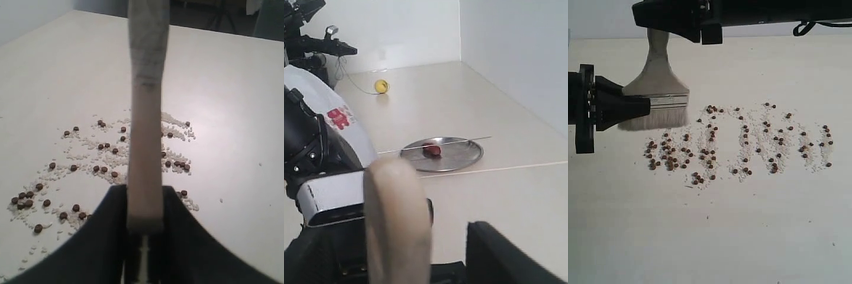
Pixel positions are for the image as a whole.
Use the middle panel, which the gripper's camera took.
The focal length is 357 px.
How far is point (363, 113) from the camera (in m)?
1.277
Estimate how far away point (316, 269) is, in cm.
10.2
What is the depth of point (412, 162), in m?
0.843
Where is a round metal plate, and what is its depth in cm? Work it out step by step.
Position in the image: (443, 154)
Endpoints: (399, 154), (482, 154)
Apparent size = 482 - 399 = 83 px
True size ≈ 19.8 cm
Depth = focal length · true size / apparent size = 357 · 19.8 / 83 = 85.2 cm
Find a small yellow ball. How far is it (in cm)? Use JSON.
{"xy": [380, 86], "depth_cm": 151.1}
